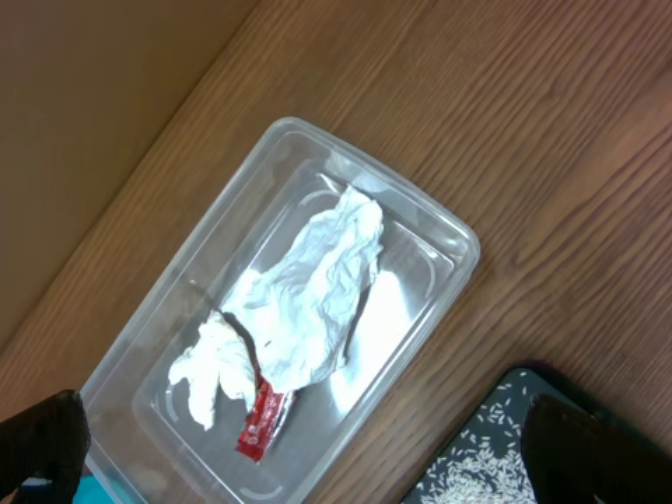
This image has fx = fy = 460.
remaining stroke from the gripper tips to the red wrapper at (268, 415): 22.2 cm.
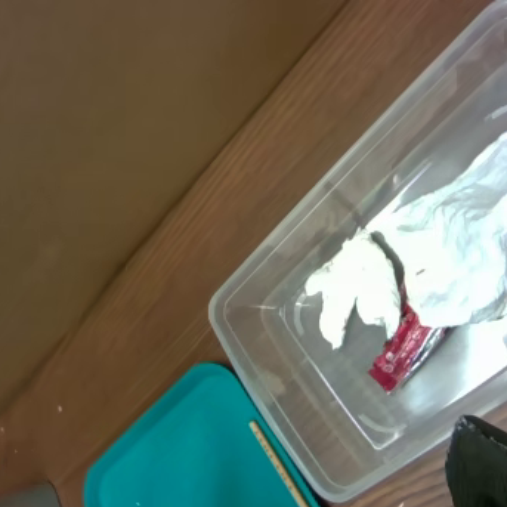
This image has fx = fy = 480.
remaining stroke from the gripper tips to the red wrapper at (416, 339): 24.5 cm.
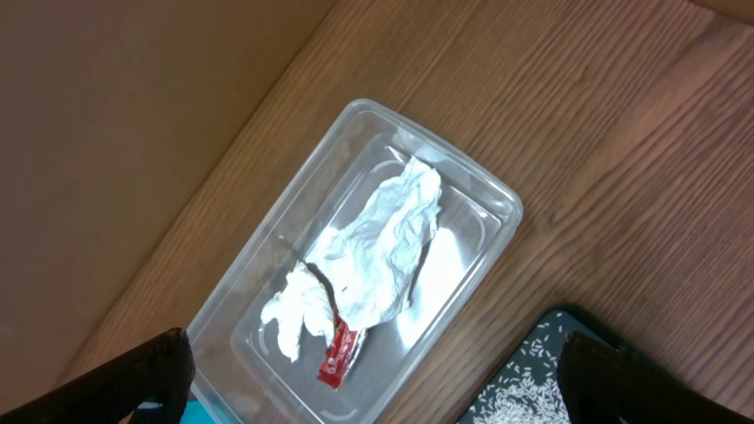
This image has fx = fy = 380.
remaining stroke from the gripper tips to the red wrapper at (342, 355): 21.9 cm.
